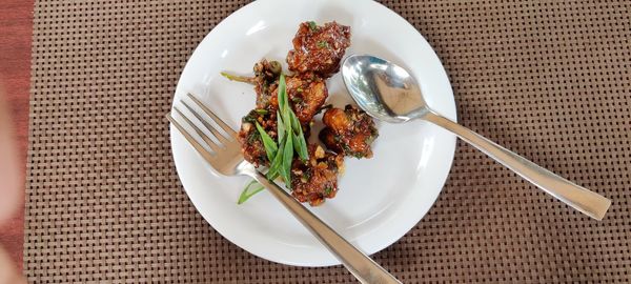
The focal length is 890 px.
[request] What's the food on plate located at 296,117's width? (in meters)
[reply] About 0.08 meters
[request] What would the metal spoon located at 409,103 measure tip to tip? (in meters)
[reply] About 0.20 meters
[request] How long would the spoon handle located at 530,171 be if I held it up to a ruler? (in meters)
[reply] About 0.13 meters
